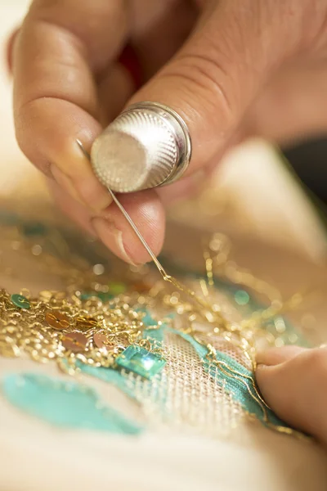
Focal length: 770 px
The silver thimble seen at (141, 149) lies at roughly 16.1 centimetres from the camera.
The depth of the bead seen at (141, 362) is 16.4 centimetres.
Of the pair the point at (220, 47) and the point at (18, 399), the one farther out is the point at (220, 47).
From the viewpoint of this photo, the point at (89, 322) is 17.2 centimetres away.
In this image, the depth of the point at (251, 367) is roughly 17.6 centimetres.
